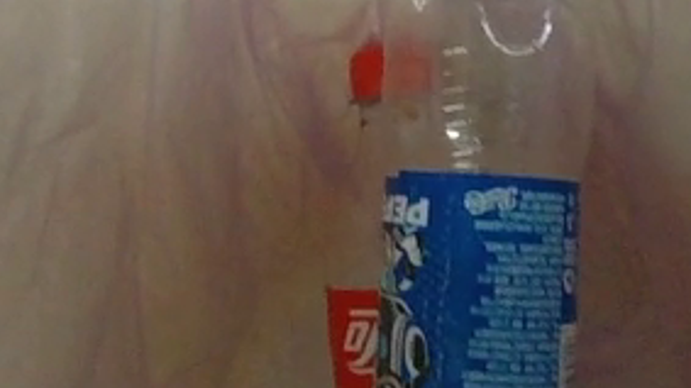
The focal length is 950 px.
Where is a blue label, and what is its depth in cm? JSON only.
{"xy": [474, 369], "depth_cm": 25.7}
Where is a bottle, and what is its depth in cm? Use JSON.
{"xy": [457, 172], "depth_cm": 26.9}
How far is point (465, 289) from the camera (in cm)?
26.1
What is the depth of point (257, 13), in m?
0.326
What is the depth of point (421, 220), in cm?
27.0
